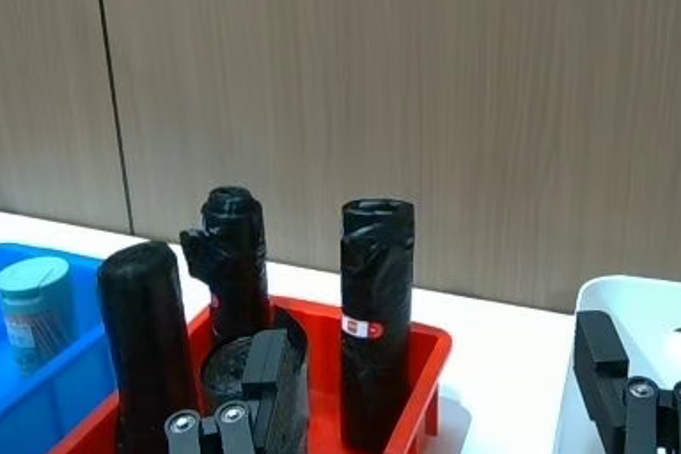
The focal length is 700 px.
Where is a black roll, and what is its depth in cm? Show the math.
Position in the image: (378, 227)
Edges: (343, 327), (408, 327)
Span in the image = 408 - 343 = 65 px
Real span ≈ 4.1 cm
Depth = focal length × real span / span in the image = 700 × 4.1 / 65 = 44.2 cm
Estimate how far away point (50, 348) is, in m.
0.508
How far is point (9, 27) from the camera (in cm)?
71.4
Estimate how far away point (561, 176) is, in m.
0.583
